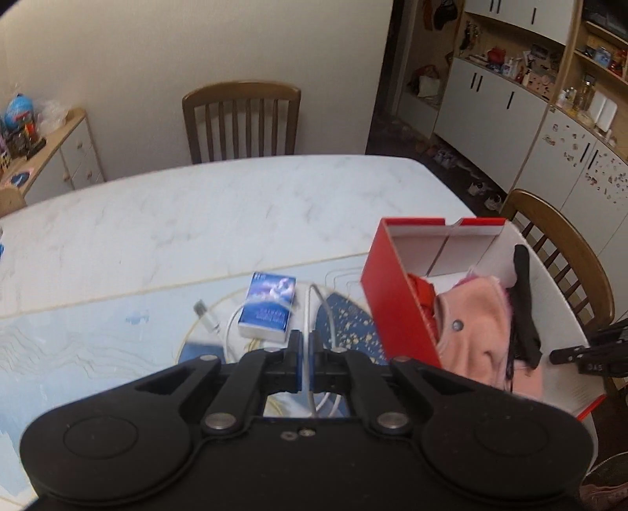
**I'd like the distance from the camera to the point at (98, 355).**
It's 26.8 cm away.

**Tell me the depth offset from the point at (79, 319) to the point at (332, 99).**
It's 83.2 cm deeper.

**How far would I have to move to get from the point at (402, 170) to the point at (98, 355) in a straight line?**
Just about 63.7 cm.

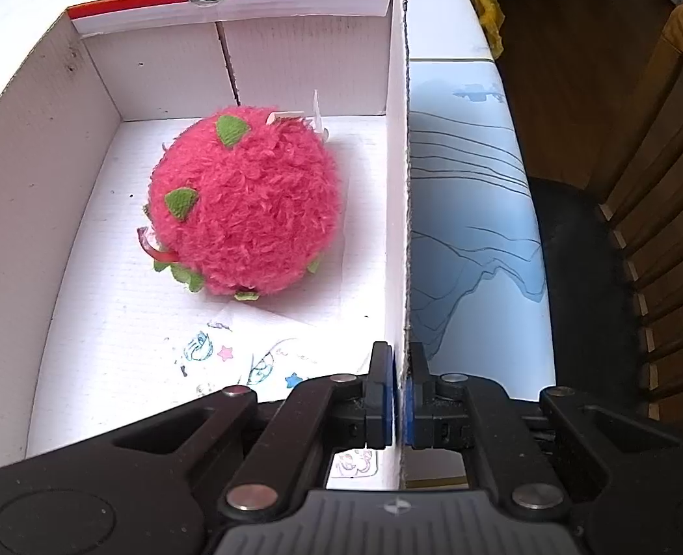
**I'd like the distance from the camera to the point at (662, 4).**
It's 153.6 cm away.

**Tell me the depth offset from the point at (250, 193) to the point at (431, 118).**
It's 10.2 cm deeper.

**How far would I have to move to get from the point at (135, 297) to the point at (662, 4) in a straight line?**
Just about 232.4 cm.

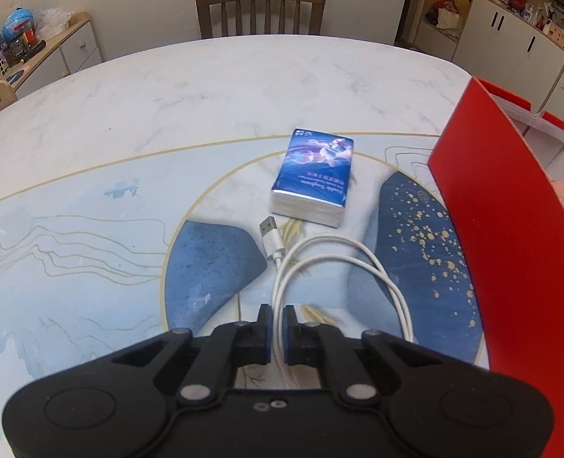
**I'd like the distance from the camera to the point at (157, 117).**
It's 27.0 cm away.

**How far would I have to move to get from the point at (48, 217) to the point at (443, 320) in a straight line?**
Just about 34.4 cm.

